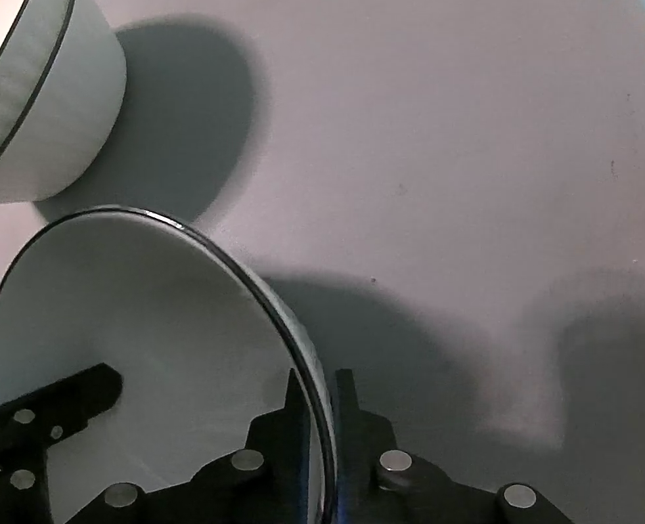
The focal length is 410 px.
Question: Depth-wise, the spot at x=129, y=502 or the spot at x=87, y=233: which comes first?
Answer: The spot at x=129, y=502

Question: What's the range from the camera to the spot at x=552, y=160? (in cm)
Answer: 12.2 cm

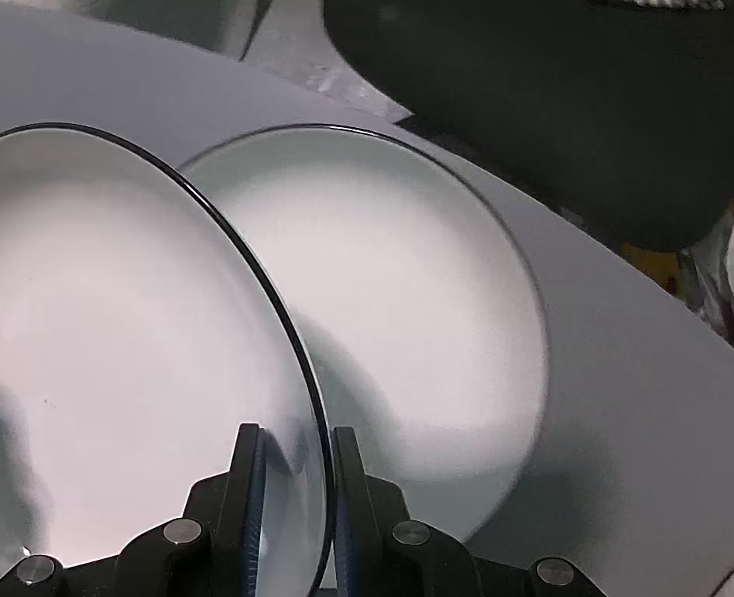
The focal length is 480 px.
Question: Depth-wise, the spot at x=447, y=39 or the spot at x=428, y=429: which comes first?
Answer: The spot at x=428, y=429

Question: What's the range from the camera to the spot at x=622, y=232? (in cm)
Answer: 41.1 cm

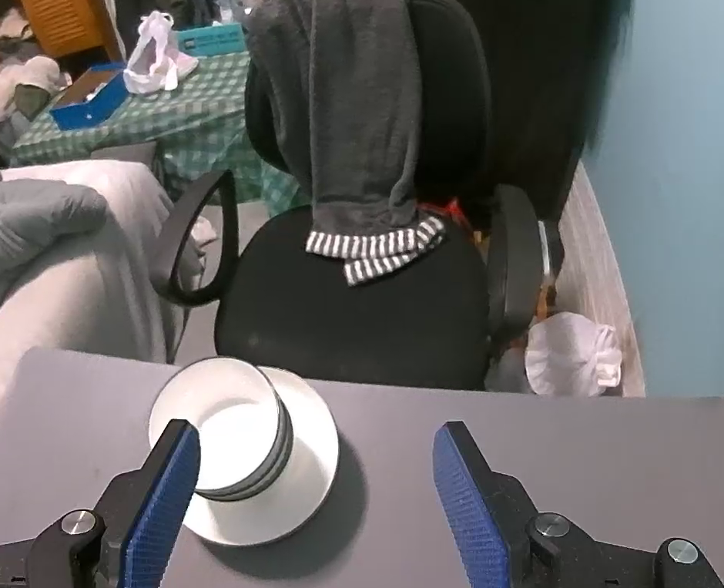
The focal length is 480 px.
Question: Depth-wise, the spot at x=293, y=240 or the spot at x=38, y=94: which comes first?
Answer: The spot at x=293, y=240

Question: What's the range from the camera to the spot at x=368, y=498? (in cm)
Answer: 41.6 cm

